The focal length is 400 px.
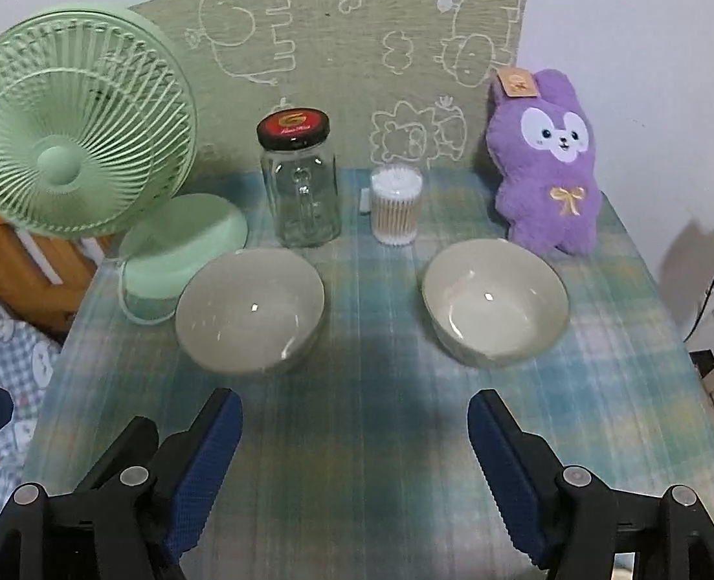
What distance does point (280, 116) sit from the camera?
14.59 inches

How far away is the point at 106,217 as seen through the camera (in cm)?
28.1

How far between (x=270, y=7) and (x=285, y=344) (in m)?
0.358

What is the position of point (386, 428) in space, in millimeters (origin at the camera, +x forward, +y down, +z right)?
(309, 112, 24)

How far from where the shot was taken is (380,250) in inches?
17.25

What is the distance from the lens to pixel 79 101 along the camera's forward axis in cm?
19.6

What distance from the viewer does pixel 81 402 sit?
32.0 centimetres

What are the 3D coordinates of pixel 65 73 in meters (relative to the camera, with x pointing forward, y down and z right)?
(0.182, -0.144, -0.193)

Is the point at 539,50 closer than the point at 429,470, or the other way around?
the point at 429,470

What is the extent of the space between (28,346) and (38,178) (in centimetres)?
63.8

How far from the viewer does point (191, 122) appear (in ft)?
0.874

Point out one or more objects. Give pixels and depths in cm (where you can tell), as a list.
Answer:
- purple plush rabbit (548, 160): 37.5 cm
- plaid tablecloth (357, 529): 25.7 cm
- lidded glass jar (300, 180)

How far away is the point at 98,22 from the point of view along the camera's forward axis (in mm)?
172

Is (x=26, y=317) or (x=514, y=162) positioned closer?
(x=514, y=162)

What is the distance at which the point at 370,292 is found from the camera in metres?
0.400

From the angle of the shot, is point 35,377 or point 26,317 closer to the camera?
point 35,377

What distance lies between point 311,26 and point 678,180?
0.620 meters

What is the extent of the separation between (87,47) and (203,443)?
25.5cm
